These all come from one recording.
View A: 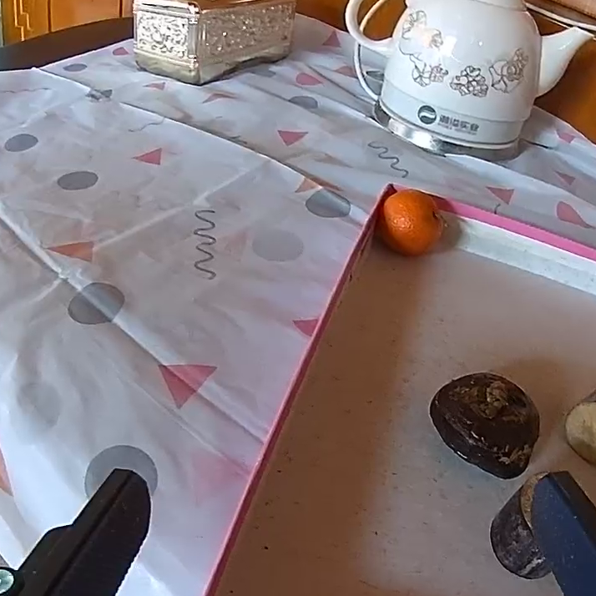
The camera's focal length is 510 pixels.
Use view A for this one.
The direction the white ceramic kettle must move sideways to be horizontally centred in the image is left.
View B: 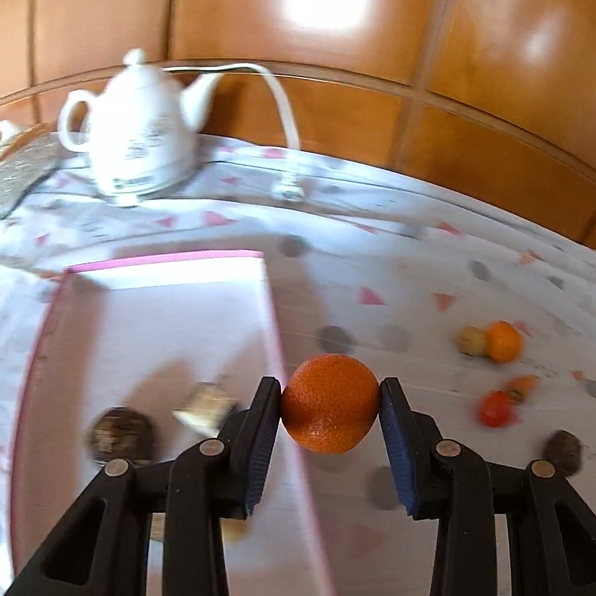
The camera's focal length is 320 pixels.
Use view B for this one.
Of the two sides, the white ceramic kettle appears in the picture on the left.
